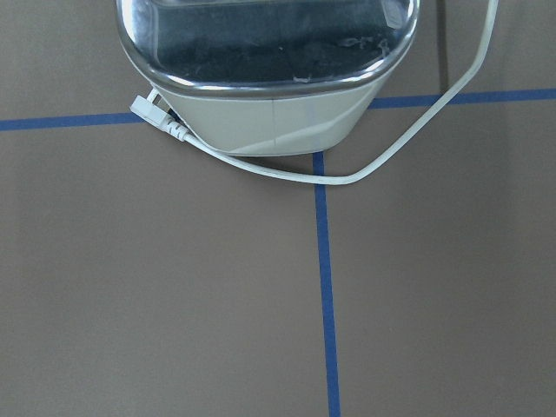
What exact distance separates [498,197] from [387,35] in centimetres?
24.4

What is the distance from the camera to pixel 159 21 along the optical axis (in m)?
0.193

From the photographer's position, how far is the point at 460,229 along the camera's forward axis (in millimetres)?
369

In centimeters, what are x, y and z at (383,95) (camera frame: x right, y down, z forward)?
(9.9, -10.7, 37.7)

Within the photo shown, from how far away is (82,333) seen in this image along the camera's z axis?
0.368 meters

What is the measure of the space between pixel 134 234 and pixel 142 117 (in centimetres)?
10.6

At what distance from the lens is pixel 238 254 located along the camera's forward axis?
1.214 feet

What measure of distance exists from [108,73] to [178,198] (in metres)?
0.137

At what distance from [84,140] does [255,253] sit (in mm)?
192

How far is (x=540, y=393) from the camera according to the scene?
359 millimetres

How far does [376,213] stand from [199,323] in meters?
0.191

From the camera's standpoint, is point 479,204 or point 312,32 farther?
point 479,204

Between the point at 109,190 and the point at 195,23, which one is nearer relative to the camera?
the point at 195,23

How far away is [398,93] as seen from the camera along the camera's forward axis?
14.85 inches

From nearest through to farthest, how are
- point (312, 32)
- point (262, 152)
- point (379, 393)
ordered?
point (312, 32), point (262, 152), point (379, 393)

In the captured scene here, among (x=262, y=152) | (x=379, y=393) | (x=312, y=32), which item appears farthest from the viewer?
(x=379, y=393)

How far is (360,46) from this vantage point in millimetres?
191

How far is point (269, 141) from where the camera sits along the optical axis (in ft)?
0.961

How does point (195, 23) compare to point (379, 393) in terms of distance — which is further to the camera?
point (379, 393)

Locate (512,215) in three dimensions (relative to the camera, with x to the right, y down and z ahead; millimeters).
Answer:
(214, 4, 369)

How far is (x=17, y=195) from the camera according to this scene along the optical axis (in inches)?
14.79

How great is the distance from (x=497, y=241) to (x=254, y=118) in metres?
0.265

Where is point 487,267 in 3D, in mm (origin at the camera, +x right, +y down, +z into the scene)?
(191, 52, 366)
